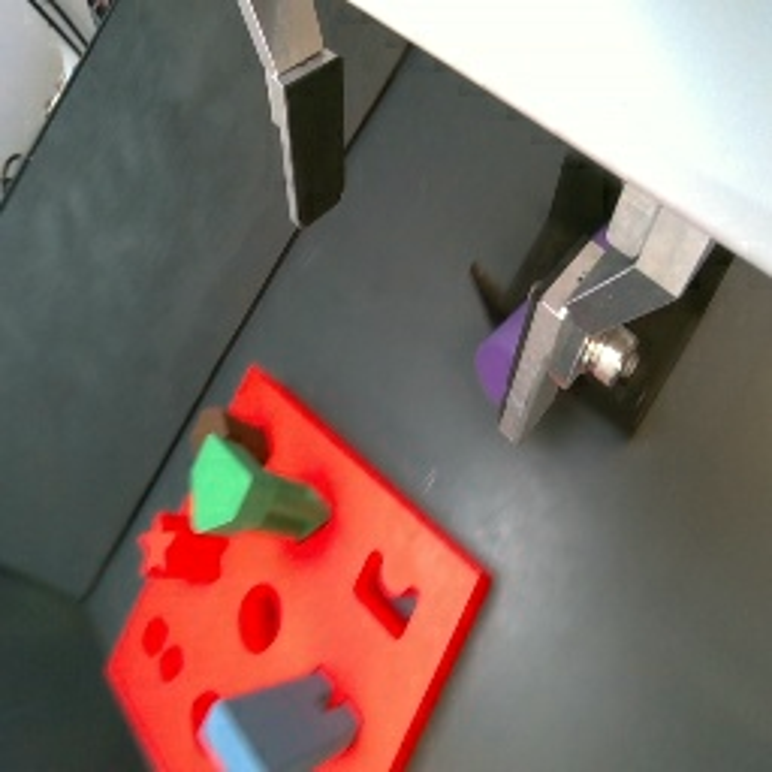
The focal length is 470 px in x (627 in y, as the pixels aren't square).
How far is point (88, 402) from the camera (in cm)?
45.6
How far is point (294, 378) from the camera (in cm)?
44.5
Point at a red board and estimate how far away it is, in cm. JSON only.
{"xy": [212, 616], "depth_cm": 36.7}
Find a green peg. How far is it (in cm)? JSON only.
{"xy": [230, 493], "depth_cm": 25.7}
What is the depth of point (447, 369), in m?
0.39
